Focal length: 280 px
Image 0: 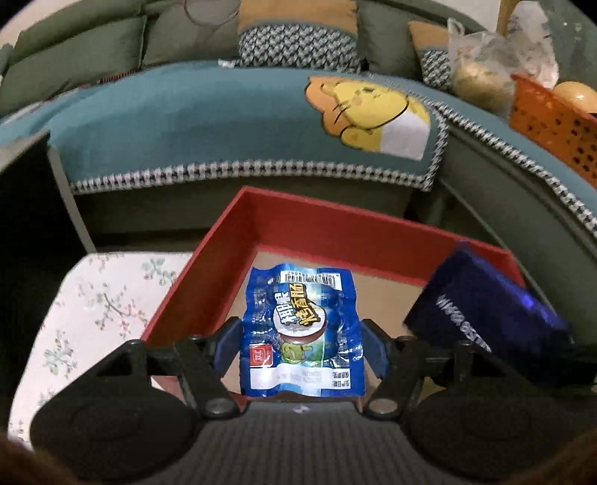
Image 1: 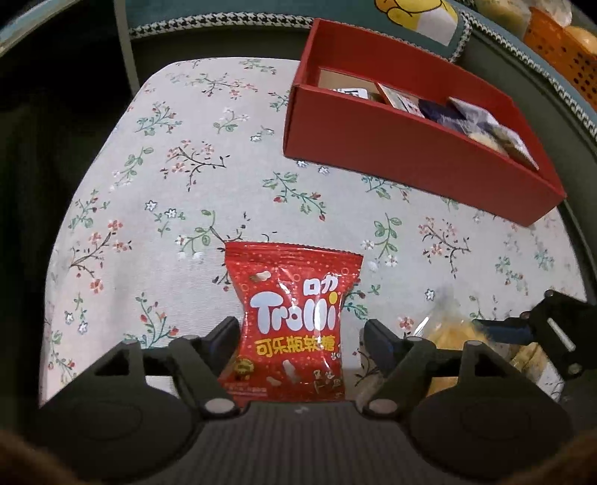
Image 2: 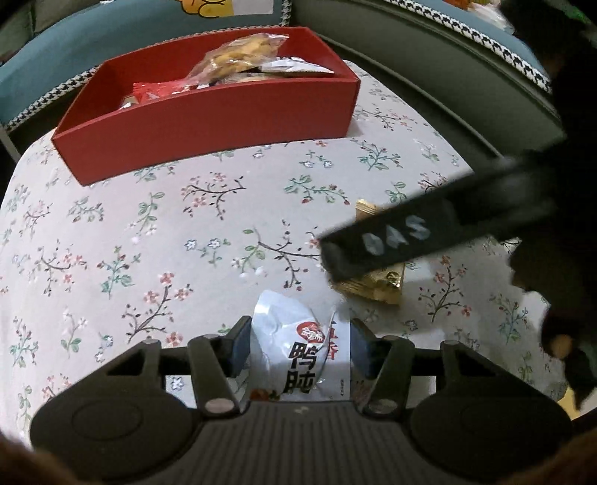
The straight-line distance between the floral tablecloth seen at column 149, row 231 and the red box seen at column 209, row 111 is 0.110 m.
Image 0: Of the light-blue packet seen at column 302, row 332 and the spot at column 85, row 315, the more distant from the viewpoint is the spot at column 85, row 315.
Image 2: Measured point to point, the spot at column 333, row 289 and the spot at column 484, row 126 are 0.343 m apart.
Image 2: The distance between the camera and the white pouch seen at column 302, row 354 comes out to 0.139 m.
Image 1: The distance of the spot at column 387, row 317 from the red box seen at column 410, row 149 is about 0.125 m.
